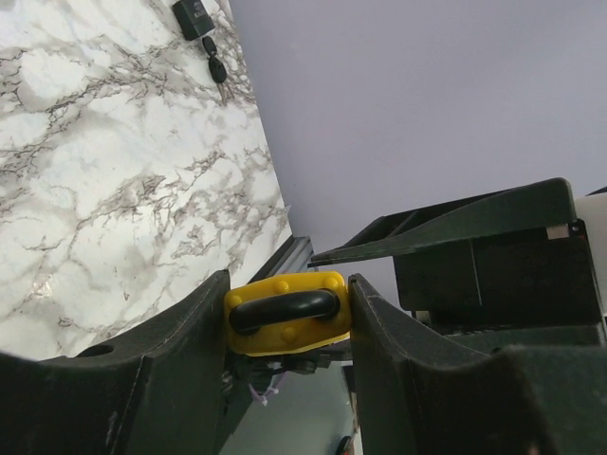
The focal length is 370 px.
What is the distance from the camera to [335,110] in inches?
27.42

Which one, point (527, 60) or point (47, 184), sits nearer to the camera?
point (47, 184)

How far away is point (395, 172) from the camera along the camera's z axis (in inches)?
27.84

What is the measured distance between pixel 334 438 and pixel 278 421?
0.994 feet

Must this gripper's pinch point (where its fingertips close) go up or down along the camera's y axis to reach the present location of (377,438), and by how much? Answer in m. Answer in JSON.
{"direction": "down", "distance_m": 0.028}

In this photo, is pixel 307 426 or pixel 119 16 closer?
pixel 119 16

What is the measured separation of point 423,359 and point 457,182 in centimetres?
67.5

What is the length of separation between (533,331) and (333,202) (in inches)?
24.34

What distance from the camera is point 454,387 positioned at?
0.04 meters

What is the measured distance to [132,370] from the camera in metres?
0.06

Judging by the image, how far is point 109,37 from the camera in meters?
0.40

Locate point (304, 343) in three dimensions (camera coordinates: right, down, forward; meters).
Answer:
(0.000, 0.037, 0.122)

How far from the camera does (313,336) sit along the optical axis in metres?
0.12

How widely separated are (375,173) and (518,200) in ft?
1.84

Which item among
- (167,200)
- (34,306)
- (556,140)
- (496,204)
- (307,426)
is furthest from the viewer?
(307,426)

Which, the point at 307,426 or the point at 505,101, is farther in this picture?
the point at 307,426

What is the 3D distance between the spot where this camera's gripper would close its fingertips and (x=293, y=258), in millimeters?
631

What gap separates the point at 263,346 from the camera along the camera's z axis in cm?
12.2

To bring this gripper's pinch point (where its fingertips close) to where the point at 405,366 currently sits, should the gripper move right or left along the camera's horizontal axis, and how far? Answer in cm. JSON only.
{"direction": "right", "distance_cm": 2.2}

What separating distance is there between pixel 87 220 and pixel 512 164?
25.29 inches

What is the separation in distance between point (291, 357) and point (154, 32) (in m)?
0.46

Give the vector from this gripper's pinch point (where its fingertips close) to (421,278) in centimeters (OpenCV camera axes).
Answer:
(7.5, 0.9, 7.1)

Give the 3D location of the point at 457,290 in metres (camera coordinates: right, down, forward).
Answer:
(0.085, 0.033, 0.207)

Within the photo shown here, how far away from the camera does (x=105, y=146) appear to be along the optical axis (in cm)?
38.9

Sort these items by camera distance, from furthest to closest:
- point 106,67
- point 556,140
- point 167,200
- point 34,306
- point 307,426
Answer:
1. point 307,426
2. point 556,140
3. point 167,200
4. point 106,67
5. point 34,306

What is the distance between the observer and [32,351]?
12.05 inches

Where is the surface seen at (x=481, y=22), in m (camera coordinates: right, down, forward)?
(0.272, -0.326, 0.570)
